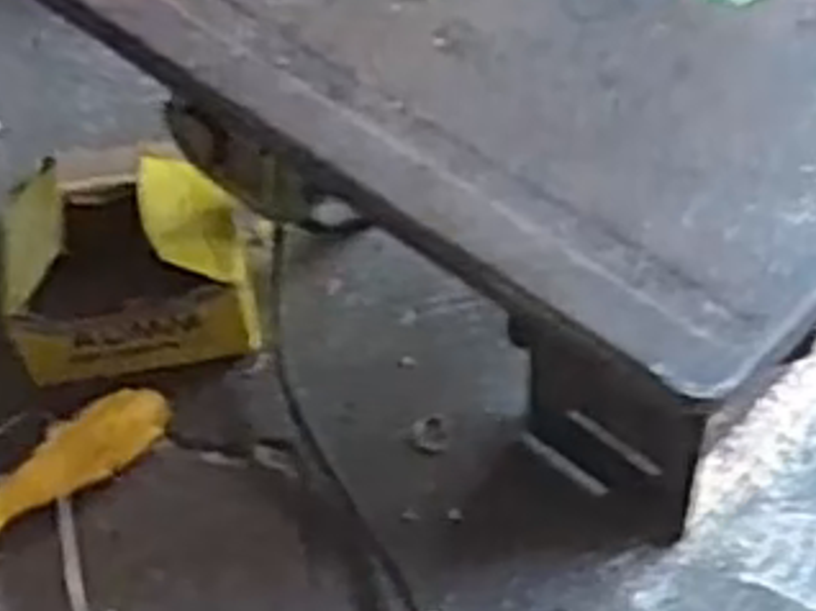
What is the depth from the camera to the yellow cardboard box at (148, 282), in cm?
73.1
